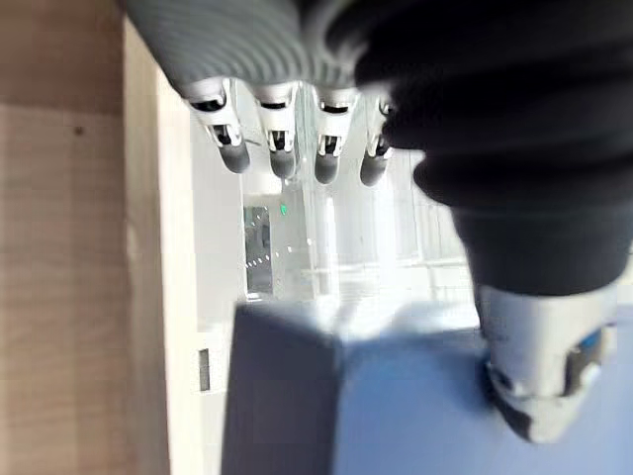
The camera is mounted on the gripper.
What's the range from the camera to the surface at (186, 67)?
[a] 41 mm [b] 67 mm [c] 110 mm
b
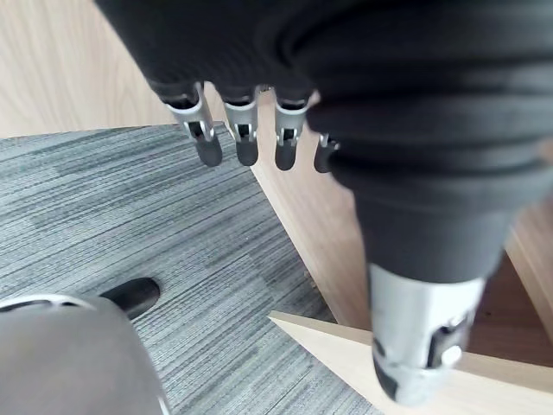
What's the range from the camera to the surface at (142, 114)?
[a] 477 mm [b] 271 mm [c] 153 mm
a
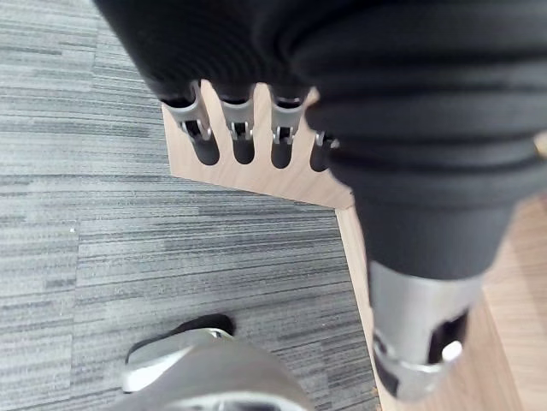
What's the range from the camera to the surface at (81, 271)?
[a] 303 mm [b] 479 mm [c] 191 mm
b
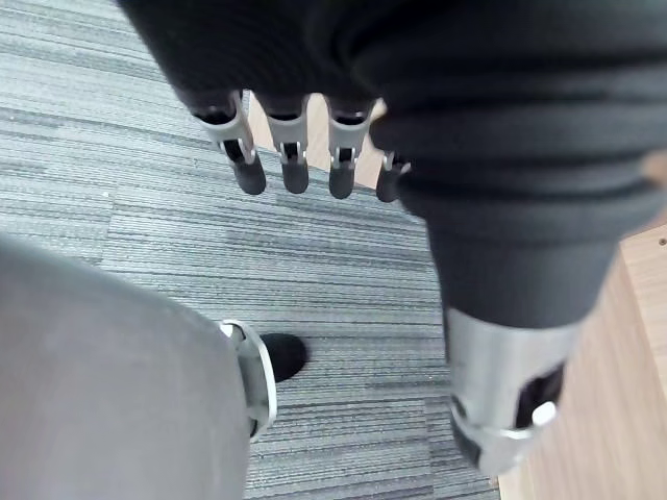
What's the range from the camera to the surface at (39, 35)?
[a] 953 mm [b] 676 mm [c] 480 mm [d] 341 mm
c
